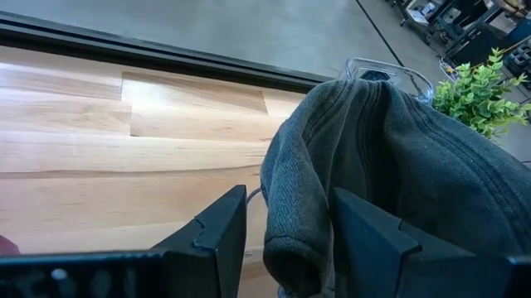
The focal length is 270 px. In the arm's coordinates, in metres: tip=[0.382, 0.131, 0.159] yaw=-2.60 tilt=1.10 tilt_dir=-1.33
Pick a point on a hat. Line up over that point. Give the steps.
Hat: at (292, 241)
Spot straight below the gripper: (292, 198)
Offset right in the picture ~ -0.003 m
Offset up in the picture ~ -0.019 m
Picture right, in the arm's axes = (cos(yaw), sin(yaw)) = (cos(-2.60), sin(-2.60)) = (-0.857, -0.516)
Picture up, in the arm's axes = (-sin(yaw), cos(yaw)) = (0.516, -0.857)
Move = offset right * picture right + offset up * picture up = -0.003 * (-0.857, -0.516) + (-0.019) * (0.516, -0.857) = (-0.007, 0.018) m
Target = tip + move = (0.382, 0.131) + (-0.007, 0.018) = (0.375, 0.149) m
Length of the move = sqrt((-0.007)**2 + 0.018**2) = 0.019 m
Already lined up (within 0.02 m)? 0.019 < 0.02, so yes
